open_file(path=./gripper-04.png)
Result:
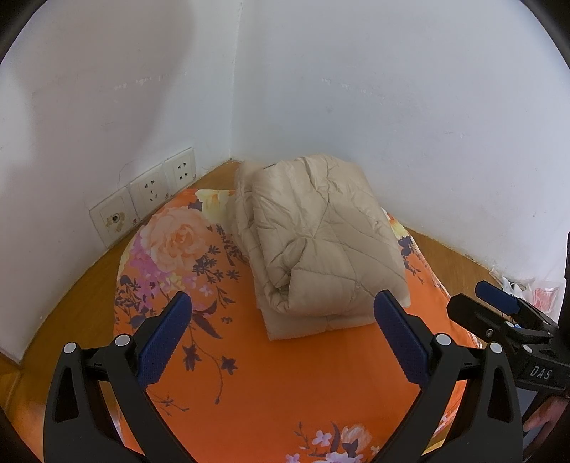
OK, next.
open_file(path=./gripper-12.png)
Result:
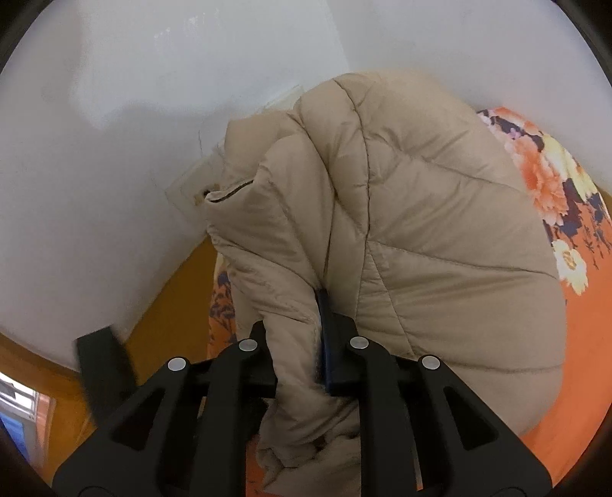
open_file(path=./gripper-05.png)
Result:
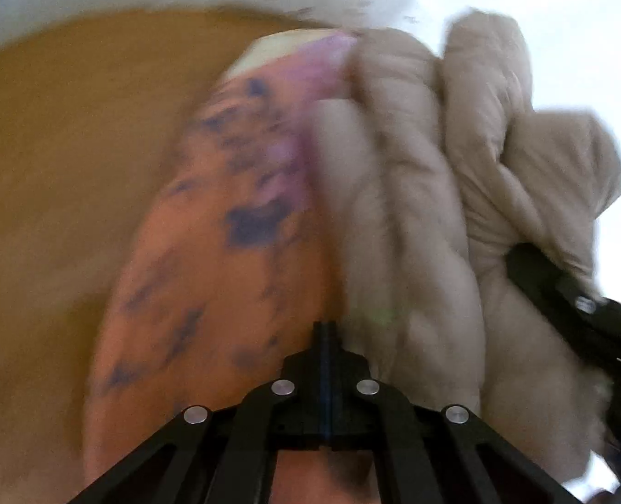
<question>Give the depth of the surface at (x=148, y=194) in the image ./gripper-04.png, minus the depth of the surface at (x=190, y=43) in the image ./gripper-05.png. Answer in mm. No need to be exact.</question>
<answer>265 mm</answer>
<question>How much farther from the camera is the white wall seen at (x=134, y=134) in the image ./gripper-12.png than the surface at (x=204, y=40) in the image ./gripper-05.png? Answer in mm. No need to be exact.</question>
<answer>48 mm</answer>
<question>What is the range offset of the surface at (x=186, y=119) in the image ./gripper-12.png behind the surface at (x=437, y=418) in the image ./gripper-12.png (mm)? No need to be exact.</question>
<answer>178 mm</answer>
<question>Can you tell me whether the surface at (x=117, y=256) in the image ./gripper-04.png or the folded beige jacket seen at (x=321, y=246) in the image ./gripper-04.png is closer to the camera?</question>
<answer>the folded beige jacket seen at (x=321, y=246) in the image ./gripper-04.png</answer>
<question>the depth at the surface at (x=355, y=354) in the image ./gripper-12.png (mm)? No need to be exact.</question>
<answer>75 mm</answer>
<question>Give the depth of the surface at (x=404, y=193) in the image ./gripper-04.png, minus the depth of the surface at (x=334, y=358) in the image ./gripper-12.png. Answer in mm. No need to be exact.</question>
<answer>388 mm</answer>
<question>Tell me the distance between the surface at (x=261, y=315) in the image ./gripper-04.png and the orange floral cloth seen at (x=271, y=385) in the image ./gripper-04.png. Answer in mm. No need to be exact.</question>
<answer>95 mm</answer>
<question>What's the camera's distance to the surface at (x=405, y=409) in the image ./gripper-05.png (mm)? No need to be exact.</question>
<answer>63 mm</answer>
